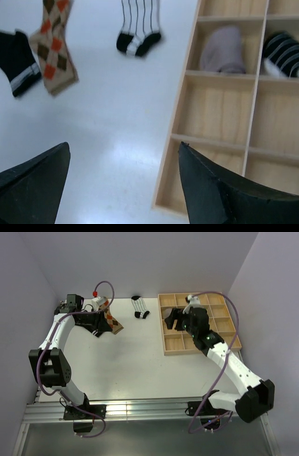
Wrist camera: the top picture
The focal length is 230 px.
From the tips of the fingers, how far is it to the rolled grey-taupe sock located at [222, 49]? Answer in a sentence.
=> The distance separating the rolled grey-taupe sock located at [222, 49] from the fingertips is 292 millimetres.
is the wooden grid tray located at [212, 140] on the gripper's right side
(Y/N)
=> Y.
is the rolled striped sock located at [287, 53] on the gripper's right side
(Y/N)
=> Y.
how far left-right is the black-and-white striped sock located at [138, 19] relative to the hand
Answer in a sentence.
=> Taken left-right from the claw, the black-and-white striped sock located at [138, 19] is located 18 millimetres to the right.
